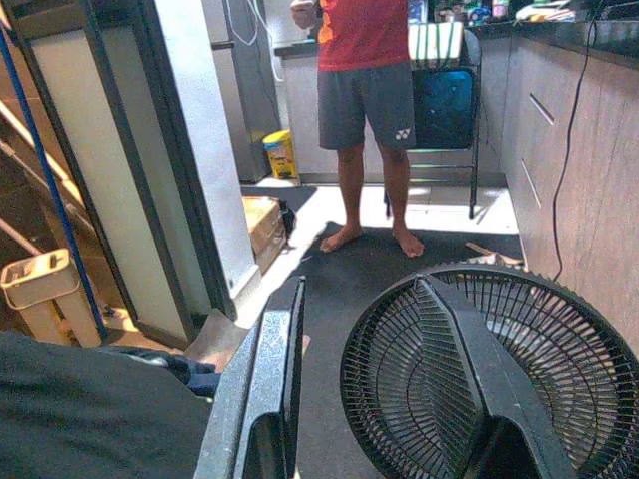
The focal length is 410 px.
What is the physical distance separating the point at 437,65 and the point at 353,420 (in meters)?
1.415

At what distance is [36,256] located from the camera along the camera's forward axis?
128.9 cm

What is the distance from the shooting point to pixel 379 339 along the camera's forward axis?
1.683 ft

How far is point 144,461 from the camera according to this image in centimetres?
20.3

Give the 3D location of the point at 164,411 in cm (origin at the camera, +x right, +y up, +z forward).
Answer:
(-8.8, -9.8, 23.1)

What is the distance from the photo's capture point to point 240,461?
6.1 centimetres

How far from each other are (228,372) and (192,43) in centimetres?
113.8

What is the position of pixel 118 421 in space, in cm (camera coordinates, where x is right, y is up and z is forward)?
(-10.3, -9.3, 20.7)

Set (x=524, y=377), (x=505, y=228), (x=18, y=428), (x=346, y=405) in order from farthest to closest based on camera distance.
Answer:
(x=505, y=228) → (x=346, y=405) → (x=18, y=428) → (x=524, y=377)

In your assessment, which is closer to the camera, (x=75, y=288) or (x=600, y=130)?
(x=600, y=130)

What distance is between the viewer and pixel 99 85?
2.876 ft

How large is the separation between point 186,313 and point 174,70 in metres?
0.615

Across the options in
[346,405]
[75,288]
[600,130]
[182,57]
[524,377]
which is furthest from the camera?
[75,288]

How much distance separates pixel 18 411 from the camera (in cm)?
19.3

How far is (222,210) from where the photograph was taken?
3.804ft

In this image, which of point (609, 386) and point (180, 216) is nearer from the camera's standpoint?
point (609, 386)

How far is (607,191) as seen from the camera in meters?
0.658

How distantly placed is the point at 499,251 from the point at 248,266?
0.815 metres

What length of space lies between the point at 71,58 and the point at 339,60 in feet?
2.394

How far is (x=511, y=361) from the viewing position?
0.071 metres

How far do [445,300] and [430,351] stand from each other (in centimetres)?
1.4

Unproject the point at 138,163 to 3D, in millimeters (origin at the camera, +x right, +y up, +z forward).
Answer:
(-412, 172, 920)

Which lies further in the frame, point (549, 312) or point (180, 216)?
point (180, 216)
